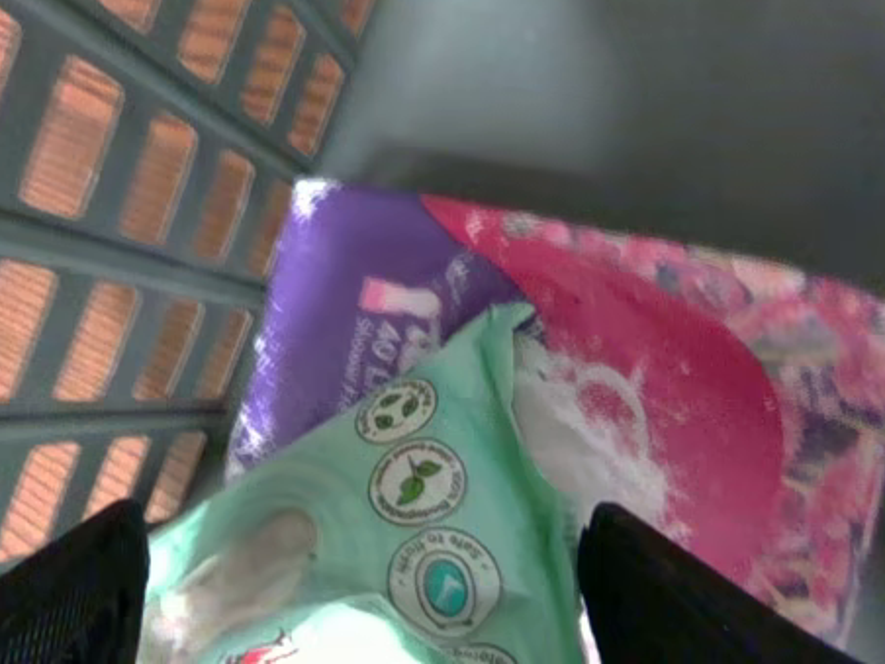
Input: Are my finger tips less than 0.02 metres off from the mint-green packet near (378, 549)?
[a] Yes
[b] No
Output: a
